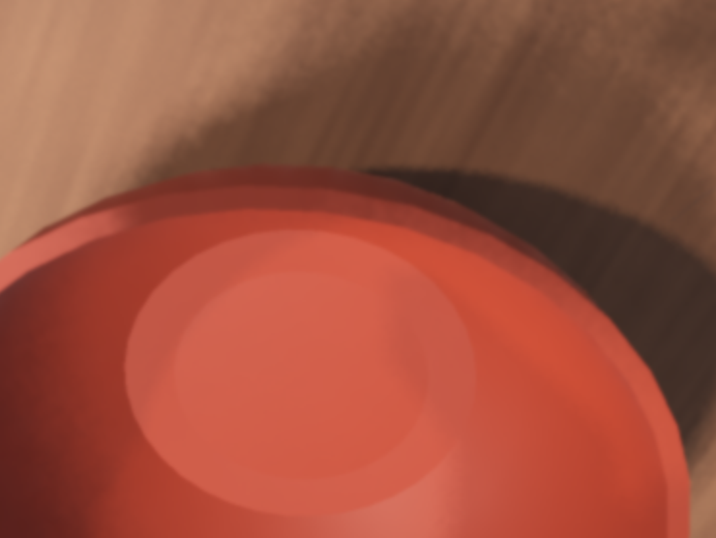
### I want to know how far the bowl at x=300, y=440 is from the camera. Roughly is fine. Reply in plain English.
In this image, the depth of the bowl at x=300, y=440 is roughly 19 centimeters.

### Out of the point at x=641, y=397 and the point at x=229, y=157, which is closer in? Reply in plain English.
Between the point at x=641, y=397 and the point at x=229, y=157, the one closer to the camera is the point at x=641, y=397.

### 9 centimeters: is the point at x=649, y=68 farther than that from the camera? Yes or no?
yes

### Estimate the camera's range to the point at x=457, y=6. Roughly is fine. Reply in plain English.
Seen from the camera, the point at x=457, y=6 lies at a depth of 16 centimeters.

